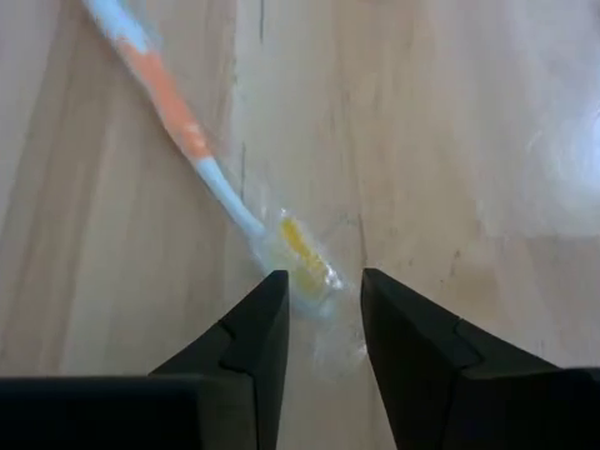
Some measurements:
Q1. farther from camera: the surface at x=171, y=83 or the surface at x=584, y=35?
A1. surface at x=584, y=35

Q2. Compute the depth of the surface at x=406, y=78 in camera coordinates. In metres, please. Just the number.
A2. 0.172

Q3. Depth reading at the surface at x=398, y=109 (metres)? Just the number.
A3. 0.164

Q4. Let me know the depth of the surface at x=106, y=218. In metres, please. Just the number.
A4. 0.131

